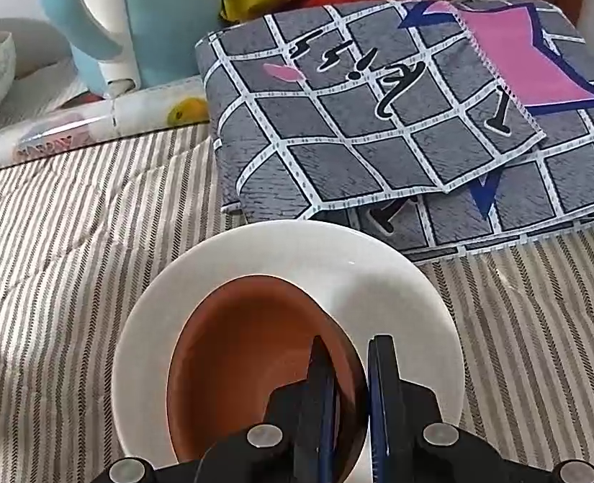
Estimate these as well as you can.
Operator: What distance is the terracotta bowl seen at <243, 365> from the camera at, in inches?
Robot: 5.1 inches.
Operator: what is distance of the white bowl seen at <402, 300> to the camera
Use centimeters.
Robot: 16.1 centimeters.
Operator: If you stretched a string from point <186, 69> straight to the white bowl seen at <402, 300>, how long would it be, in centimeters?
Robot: 26.7 centimeters.
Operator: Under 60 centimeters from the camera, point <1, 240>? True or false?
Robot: True.
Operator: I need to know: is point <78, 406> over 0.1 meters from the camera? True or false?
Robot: True.
